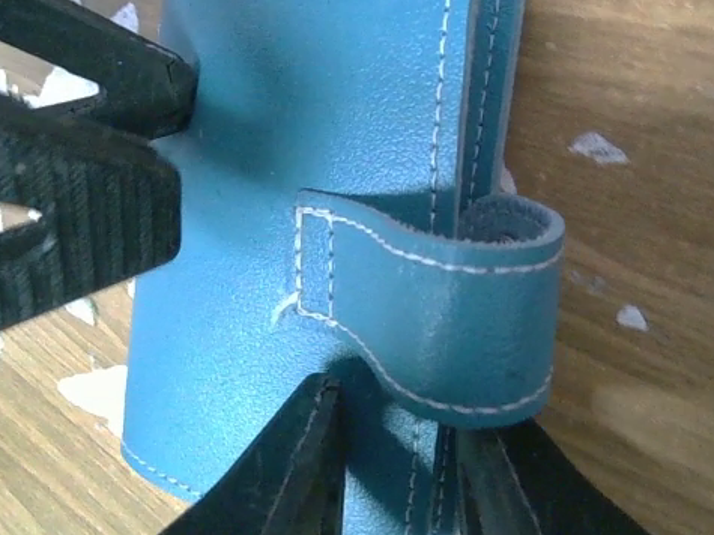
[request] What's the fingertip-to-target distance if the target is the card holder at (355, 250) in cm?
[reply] About 3.1 centimetres straight-line.
